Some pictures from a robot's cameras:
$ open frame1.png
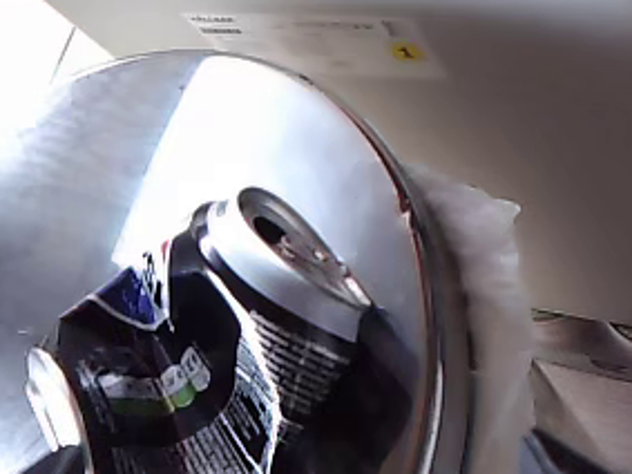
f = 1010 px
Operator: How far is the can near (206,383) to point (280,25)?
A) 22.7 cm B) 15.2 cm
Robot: A
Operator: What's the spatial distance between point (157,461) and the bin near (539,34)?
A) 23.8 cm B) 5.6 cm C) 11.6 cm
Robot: A
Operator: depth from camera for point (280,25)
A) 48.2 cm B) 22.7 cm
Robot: A
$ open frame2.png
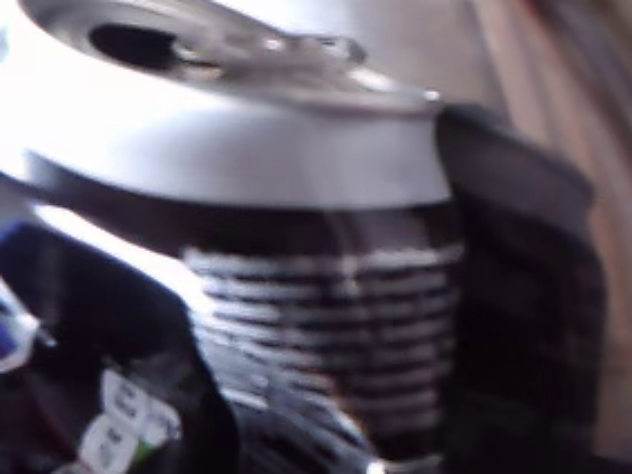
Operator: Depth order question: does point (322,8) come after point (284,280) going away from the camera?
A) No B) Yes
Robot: B
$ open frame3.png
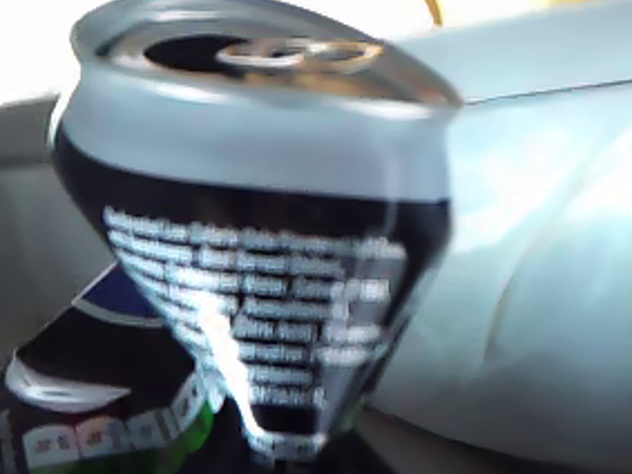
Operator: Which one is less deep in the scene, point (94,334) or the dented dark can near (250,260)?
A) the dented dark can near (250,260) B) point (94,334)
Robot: A
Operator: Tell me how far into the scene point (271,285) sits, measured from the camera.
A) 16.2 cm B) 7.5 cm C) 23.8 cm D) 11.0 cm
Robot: D
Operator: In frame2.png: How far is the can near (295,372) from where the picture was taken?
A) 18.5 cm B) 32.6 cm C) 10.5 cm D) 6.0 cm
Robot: C
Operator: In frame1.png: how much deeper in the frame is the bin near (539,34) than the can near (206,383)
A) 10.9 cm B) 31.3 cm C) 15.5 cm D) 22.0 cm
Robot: A
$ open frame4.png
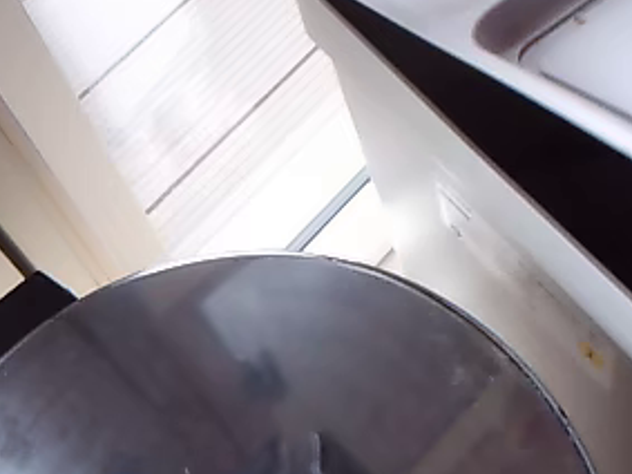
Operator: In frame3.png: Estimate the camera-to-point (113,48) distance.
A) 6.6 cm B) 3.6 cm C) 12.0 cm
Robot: C
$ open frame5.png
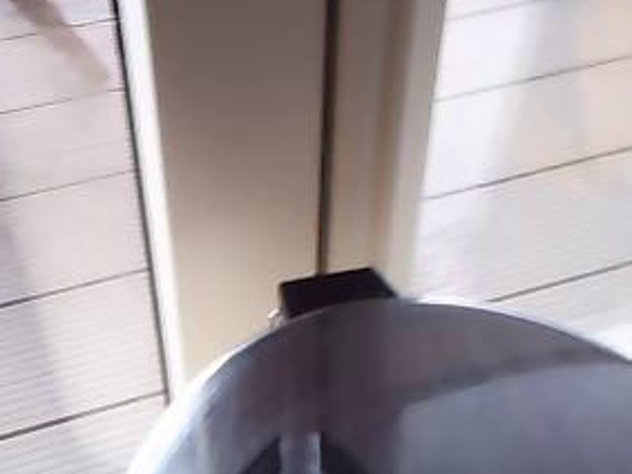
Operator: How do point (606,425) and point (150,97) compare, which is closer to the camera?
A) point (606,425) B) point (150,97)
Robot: A
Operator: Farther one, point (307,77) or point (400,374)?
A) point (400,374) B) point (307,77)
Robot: B
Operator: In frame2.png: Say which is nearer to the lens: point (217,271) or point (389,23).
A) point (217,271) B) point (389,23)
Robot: A
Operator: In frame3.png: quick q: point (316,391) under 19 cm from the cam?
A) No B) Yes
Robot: B
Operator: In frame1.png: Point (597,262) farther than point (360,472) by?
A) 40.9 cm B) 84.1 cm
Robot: A
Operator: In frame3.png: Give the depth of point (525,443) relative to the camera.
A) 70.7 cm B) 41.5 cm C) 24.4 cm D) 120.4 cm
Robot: B
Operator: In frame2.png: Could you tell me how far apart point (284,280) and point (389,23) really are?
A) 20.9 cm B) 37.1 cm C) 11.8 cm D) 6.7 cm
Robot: D
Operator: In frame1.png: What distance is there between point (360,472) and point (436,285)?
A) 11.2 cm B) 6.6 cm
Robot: B
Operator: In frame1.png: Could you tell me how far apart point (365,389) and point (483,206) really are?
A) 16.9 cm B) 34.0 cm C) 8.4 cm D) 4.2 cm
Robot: C
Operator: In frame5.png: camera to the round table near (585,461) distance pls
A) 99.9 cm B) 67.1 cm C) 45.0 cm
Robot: C
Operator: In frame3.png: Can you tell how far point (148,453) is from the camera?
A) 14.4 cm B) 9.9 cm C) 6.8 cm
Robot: A
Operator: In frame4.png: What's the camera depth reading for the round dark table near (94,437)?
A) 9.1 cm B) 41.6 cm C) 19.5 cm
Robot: B
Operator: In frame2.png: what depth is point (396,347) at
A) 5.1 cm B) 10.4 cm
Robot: B
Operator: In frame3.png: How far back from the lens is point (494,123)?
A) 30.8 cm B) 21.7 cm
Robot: A
